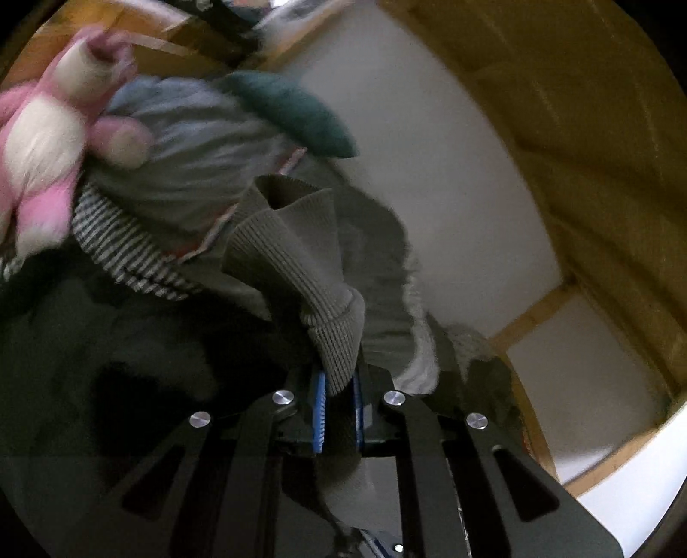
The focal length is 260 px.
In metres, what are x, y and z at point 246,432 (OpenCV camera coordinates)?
(-0.026, 0.041, 0.064)

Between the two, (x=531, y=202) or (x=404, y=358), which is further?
(x=531, y=202)

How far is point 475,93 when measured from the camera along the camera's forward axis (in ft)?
2.647

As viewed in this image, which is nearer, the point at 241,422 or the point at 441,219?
the point at 241,422

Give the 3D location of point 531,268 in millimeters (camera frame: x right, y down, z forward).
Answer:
(1155, -103, 1299)

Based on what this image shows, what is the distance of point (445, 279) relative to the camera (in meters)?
1.347

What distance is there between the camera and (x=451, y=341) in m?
1.434

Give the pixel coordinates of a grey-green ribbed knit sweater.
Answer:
(296, 257)

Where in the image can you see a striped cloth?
(120,244)

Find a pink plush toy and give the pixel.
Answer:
[47, 142]

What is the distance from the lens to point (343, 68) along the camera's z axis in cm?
82.5

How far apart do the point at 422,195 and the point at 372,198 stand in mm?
230

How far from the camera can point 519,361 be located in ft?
4.465

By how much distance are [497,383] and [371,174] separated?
3.710ft

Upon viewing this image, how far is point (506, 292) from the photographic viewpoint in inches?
54.73

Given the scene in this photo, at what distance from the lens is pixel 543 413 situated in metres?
1.021

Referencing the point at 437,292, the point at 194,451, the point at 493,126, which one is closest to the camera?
the point at 194,451

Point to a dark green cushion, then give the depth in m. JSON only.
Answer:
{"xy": [296, 115], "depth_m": 0.582}

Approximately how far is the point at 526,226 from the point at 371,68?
3.623ft

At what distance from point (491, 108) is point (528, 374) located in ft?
4.790

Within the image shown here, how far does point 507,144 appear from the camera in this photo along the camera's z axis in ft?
3.038
